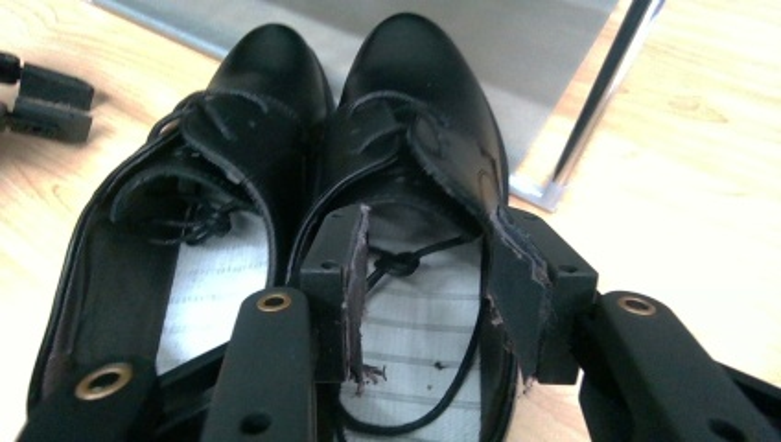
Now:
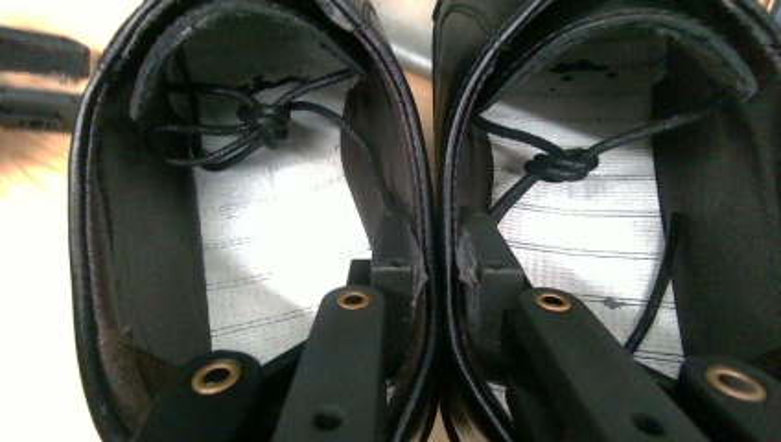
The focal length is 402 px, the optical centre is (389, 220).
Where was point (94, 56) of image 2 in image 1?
[97, 95]
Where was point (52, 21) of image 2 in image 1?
[69, 66]
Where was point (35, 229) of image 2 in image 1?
[17, 211]
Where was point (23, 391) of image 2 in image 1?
out of view
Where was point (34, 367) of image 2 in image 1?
out of view
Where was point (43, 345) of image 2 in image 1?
out of view
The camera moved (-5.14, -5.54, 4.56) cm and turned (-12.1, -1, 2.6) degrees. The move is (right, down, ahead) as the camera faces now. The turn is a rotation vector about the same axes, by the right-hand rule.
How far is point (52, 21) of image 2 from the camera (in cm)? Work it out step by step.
Match in image 1: (69, 66)
Lens distortion: small
Corrected for the turn = (69, 66) rotated by (12.1, 1, -2.6) degrees = (37, -21)
Shift in y = -21 - 21 = -42 px
Pixels from centre = -21 - 220 = -241 px
Depth = (focal length * move down - pixels from centre * move ahead) / shift = (402 * (-5.54) - (-241) * 4.56) / (-42) = (-2227.08 - (-1098.96)) / (-42) = -1128.12 / (-42) = 26.9 cm
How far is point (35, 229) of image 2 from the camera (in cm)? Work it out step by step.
Match in image 1: (17, 211)
Lens distortion: small
Corrected for the turn = (17, 211) rotated by (12.1, 1, -2.6) degrees = (20, 142)
Shift in y = 142 - 229 = -87 px
Pixels from centre = 142 - 220 = -78 px
Depth = (focal length * move down - pixels from centre * move ahead) / shift = (402 * (-5.54) - (-78) * 4.56) / (-87) = (-2227.08 - (-355.68)) / (-87) = -1871.4 / (-87) = 21.5 cm
